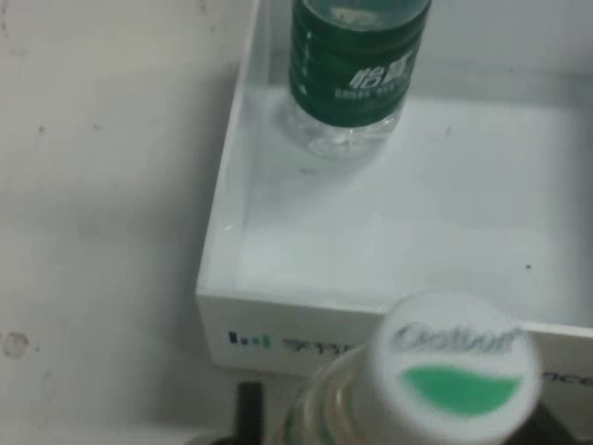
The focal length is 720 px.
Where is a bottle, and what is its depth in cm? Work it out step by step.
Pixel: (354, 52)
Edges: (289, 74), (410, 80)
Span in pixels = √((410 - 289)² + (80 - 74)²) = 121 px
True span ≈ 5.5 cm
Depth = focal length · true span / span in pixels = 720 · 5.5 / 121 = 32.7 cm
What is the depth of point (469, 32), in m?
0.377
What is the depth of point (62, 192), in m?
0.370
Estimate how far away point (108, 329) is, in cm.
33.7
